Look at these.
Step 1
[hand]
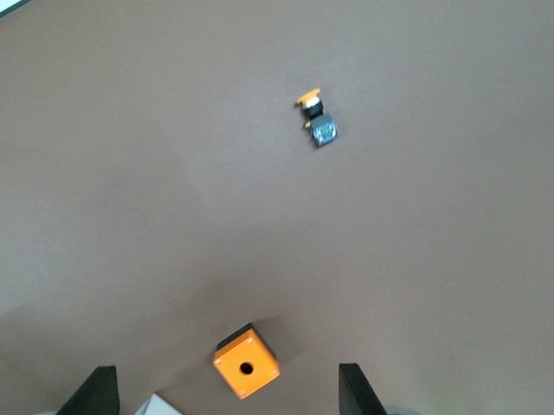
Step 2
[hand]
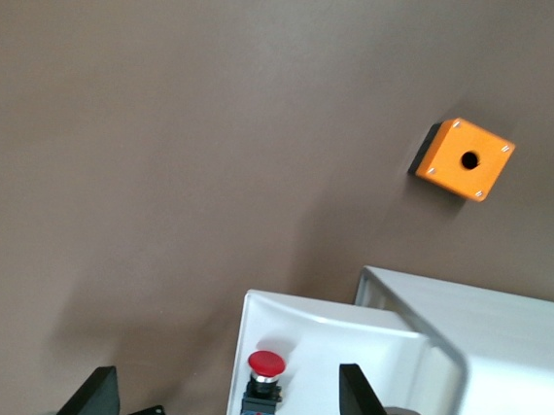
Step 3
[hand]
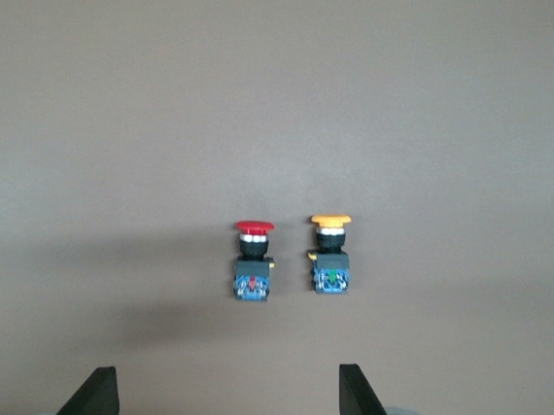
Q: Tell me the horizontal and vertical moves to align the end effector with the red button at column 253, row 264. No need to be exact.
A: Right 13 millimetres / up 8 millimetres.
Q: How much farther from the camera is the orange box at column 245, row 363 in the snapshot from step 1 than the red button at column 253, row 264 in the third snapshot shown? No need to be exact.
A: 224 millimetres.
